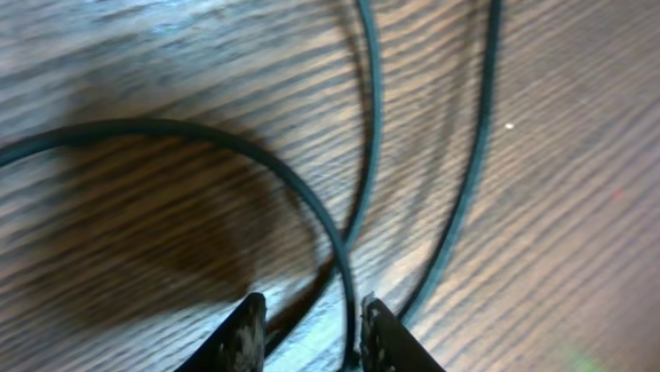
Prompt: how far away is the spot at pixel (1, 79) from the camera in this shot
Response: That's 0.071 m.

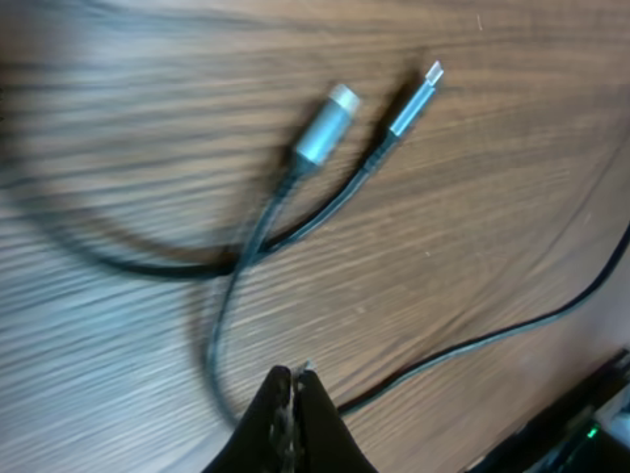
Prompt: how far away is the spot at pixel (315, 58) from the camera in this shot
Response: That's 0.132 m.

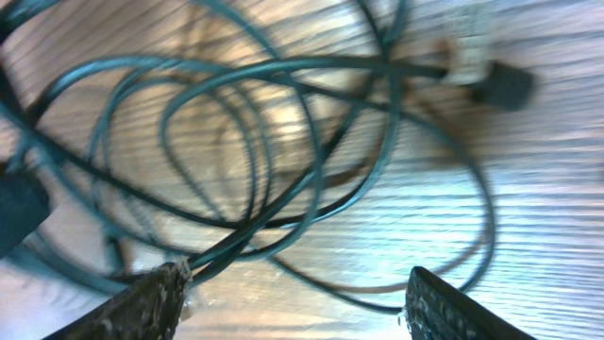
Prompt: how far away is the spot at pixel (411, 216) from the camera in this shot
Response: That's 0.132 m.

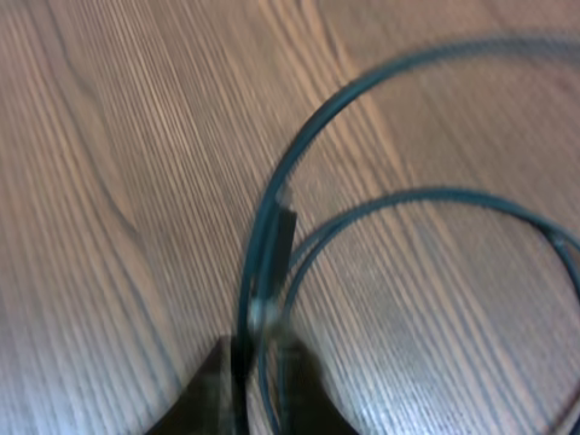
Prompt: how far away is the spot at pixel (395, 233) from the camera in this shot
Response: That's 0.234 m.

